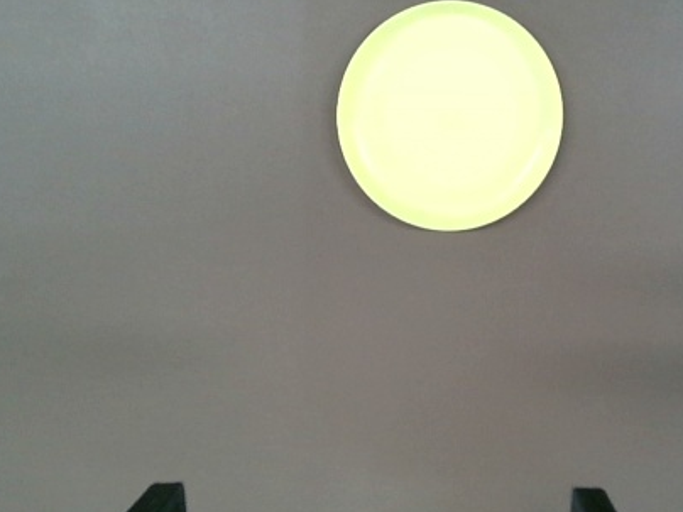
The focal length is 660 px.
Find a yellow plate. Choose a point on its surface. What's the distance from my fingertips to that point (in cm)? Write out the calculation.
Where the fingertips would meet: pixel (385, 504), depth ≈ 16.4 cm
Yellow plate: pixel (448, 95), depth ≈ 54.2 cm
Forward = object depth − fingertip depth = 54.2 − 16.4 = 37.8 cm
Right of the fingertips ≈ 2.7 cm
Down from the fingertips ≈ -20.1 cm
Straight-line distance = √(forward² + right² + down²) = √(37.8² + 2.7² + (-20.1)²) = 42.9 cm
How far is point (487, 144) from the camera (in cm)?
55.0
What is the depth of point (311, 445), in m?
0.619
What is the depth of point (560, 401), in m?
0.604
